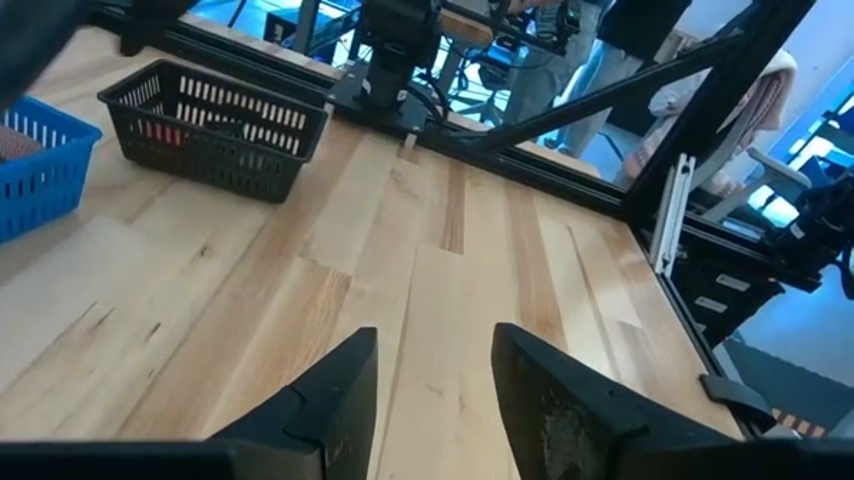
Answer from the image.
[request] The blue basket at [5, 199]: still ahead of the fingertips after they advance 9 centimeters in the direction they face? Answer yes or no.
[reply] Yes
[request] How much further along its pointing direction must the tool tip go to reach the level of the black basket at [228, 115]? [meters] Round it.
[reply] It's 0.35 meters.
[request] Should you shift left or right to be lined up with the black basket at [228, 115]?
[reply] Left, that's it.
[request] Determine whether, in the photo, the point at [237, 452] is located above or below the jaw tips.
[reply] The point at [237, 452] appears below the jaw tips in the photo.
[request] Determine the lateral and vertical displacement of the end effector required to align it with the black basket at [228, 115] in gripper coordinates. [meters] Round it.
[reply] Move the gripper 0.17 meters left and 0.04 meters up.
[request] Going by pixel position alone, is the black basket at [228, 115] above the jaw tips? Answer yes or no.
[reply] Yes.
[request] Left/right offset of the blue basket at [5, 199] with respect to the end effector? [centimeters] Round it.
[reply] My estimate is 22 centimeters left.
